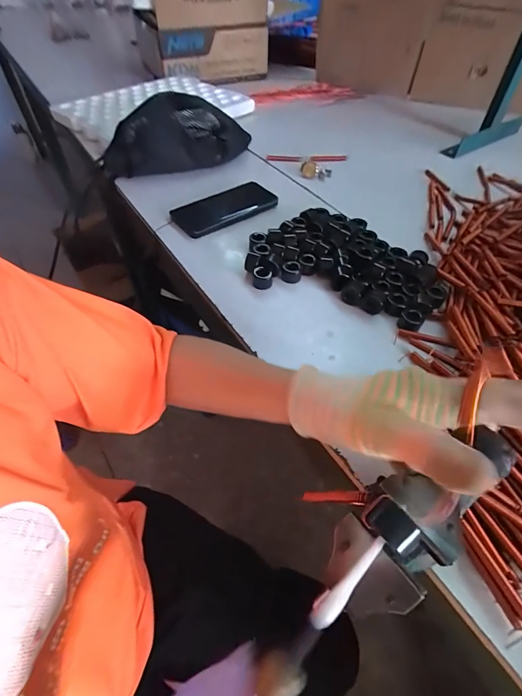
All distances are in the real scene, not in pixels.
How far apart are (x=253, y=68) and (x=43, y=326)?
1220 millimetres

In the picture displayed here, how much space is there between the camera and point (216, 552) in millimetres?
459

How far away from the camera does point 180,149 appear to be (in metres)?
0.620

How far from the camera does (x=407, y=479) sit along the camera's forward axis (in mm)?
216

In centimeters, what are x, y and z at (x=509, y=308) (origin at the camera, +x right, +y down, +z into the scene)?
(27.8, -4.4, 38.4)

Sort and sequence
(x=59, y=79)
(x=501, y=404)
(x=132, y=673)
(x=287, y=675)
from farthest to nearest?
(x=59, y=79) → (x=132, y=673) → (x=501, y=404) → (x=287, y=675)

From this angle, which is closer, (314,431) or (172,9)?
(314,431)

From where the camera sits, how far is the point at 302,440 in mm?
1019

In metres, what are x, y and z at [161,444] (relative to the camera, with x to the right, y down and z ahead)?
(-0.311, 0.302, 1.071)

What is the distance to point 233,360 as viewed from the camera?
0.329 metres

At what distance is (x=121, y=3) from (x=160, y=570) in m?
2.871

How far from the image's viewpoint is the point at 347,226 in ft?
1.649

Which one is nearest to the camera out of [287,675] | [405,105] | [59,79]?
[287,675]

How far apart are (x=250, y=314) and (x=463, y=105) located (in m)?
0.920

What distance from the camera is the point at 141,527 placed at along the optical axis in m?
0.411

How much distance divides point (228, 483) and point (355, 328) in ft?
2.595

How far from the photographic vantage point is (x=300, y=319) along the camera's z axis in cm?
42.3

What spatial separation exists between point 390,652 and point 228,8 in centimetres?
167.1

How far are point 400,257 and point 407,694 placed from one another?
2.922ft

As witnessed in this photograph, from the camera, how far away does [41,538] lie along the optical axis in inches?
8.06

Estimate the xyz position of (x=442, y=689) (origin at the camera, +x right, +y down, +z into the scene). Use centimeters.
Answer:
(37.0, 69.7, 70.2)

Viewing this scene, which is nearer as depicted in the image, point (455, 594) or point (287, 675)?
point (287, 675)

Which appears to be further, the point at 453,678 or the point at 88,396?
the point at 453,678
